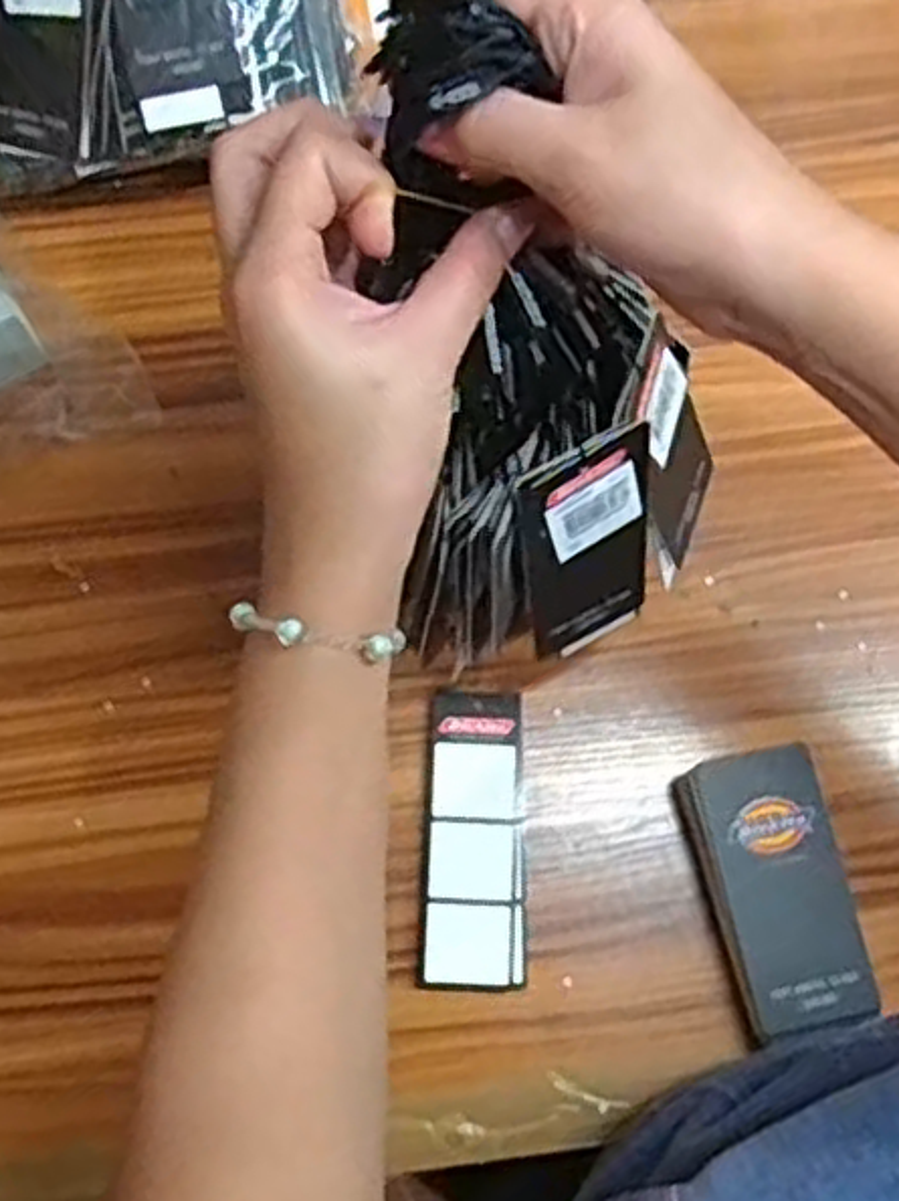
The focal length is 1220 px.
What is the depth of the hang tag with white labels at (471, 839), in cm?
51.2
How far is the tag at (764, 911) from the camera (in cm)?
50.4
